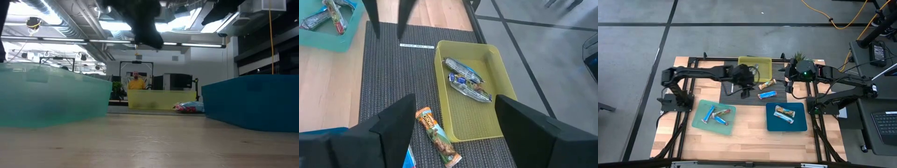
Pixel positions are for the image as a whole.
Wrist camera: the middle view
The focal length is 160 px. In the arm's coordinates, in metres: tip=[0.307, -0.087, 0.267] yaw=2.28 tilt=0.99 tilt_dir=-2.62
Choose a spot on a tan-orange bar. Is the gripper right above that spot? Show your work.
Tan-orange bar: pixel (436, 134)
Going straight down, the gripper lands at: (408, 160)
Offset right in the image ≈ 0.053 m
Offset up in the image ≈ 0.048 m
Image right, in the arm's axes = (cos(yaw), sin(yaw)) = (cos(2.28), sin(2.28)) = (-0.651, 0.759)
Image up, in the arm's axes = (-sin(yaw), cos(yaw)) = (-0.759, -0.651)
Move = offset right × image right + offset up × image up = 0.053 × (-0.651, 0.759) + 0.048 × (-0.759, -0.651) = (-0.071, 0.009) m
New position = tip + move = (0.307, -0.087) + (-0.071, 0.009) = (0.236, -0.078) m
Length of the move = √((-0.071)² + 0.009²) = 0.072 m
Lined up (within 0.02 m)? 0.072 ≥ 0.02, so no
